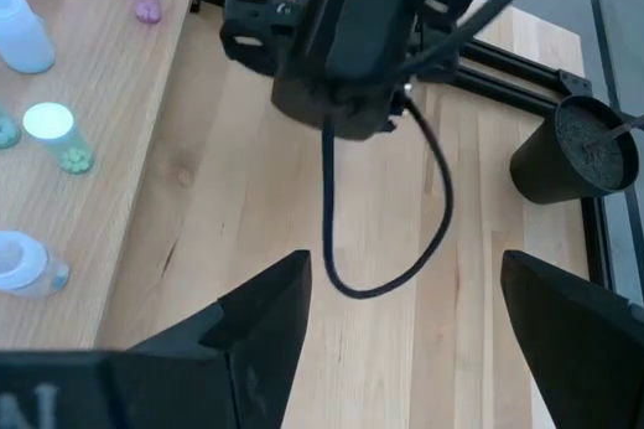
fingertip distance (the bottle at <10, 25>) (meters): 0.346
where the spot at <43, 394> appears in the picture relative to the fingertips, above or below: below
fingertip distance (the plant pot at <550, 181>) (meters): 0.412
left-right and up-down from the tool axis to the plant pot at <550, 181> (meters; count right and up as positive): [0.203, -0.082]
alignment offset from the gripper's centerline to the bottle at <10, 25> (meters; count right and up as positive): [-0.265, 0.077]
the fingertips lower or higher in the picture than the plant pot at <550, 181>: lower
